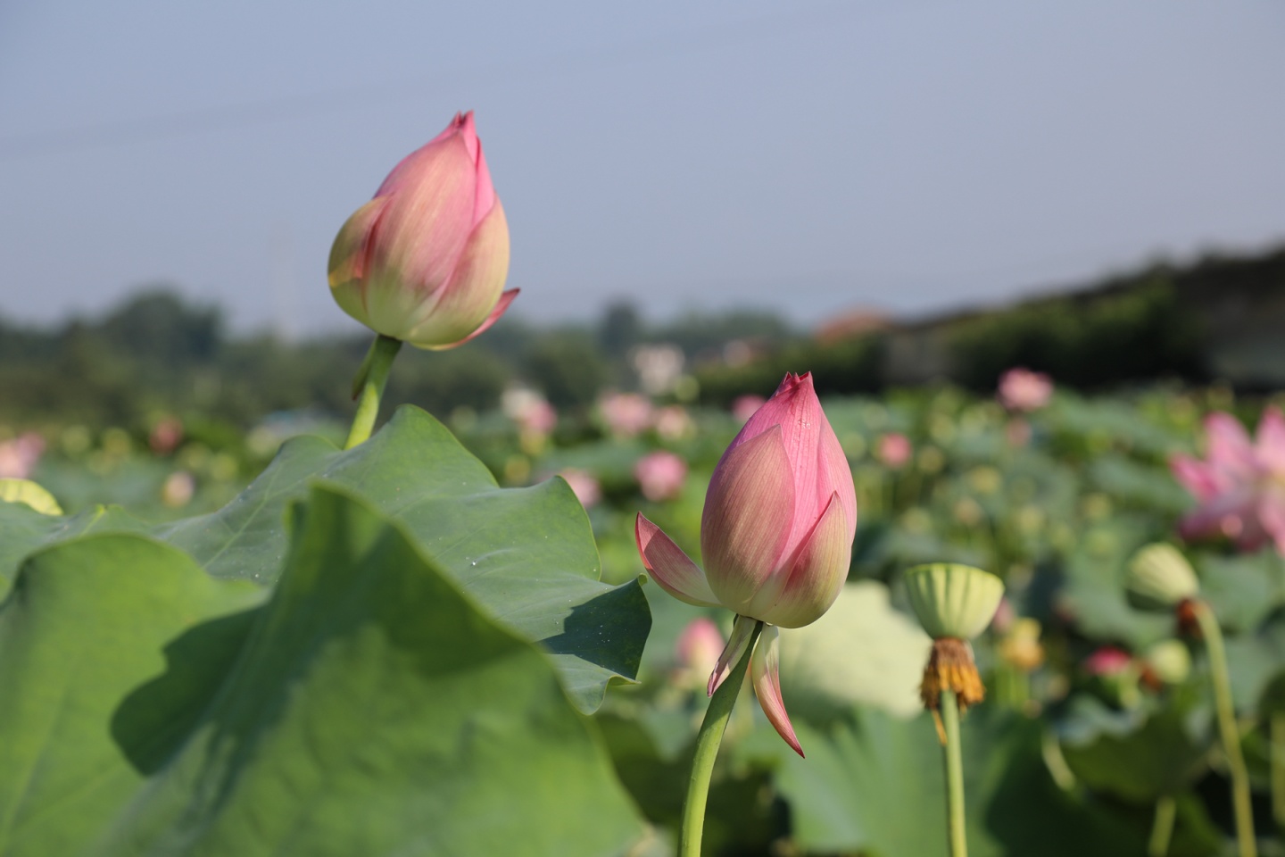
**I'm checking: the lotus seed pod seen at (954, 599) further than 40 inches from the camera? Return a boolean.**
False

**Find the depth of the pink lotus flower seen at (768, 536). A rough figure will do.**
Roughly 23 inches.

**Along the viewing direction, how far away is pixel (784, 488)? A rough figure will do.**
Roughly 23 inches.

**Could you check if pixel (354, 537) is closer to the camera than 8.9 inches? Return a boolean.**
False

